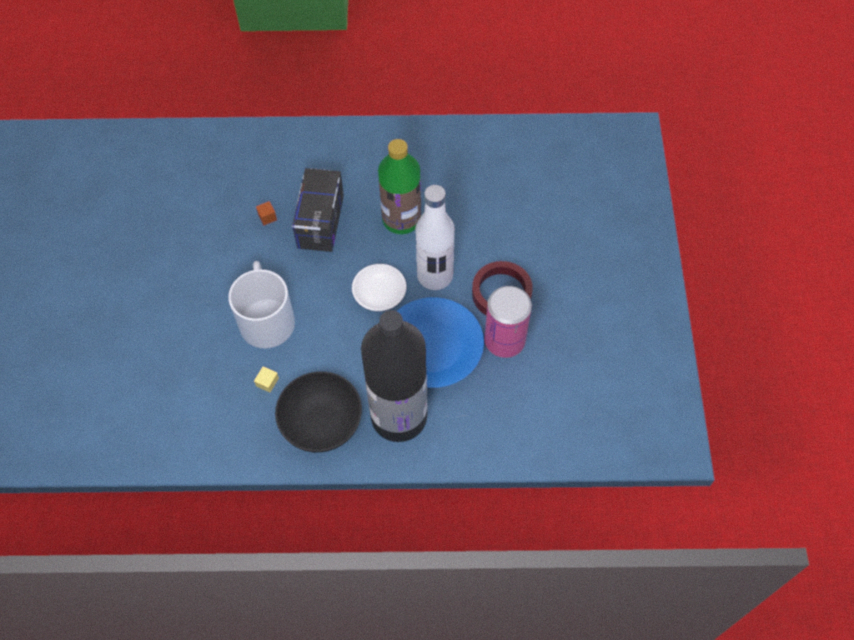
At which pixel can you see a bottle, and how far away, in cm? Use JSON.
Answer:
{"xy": [395, 377], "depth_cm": 131.9}

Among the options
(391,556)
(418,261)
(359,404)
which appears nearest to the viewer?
(391,556)

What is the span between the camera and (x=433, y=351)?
1592mm

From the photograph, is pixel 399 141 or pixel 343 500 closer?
pixel 399 141

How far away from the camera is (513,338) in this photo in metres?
1.528

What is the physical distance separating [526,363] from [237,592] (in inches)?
23.21

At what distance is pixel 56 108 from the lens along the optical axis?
278.8 cm

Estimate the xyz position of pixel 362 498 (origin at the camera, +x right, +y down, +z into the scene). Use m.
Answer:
(-0.146, 0.403, 2.238)

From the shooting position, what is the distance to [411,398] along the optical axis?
1394 mm

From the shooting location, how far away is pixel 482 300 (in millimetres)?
1613

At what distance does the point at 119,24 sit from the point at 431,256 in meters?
1.830

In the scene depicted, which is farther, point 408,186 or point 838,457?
point 838,457

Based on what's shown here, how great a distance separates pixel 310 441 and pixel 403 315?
255mm

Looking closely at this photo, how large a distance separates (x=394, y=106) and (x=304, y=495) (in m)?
1.147

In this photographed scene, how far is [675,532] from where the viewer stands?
2.195 m

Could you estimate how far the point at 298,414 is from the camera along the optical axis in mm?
1538

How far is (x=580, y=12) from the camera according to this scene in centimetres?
294.7

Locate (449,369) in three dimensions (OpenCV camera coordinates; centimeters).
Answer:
(3.6, 7.9, 157.3)

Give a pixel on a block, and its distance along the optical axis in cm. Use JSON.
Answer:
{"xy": [266, 213], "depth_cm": 169.6}
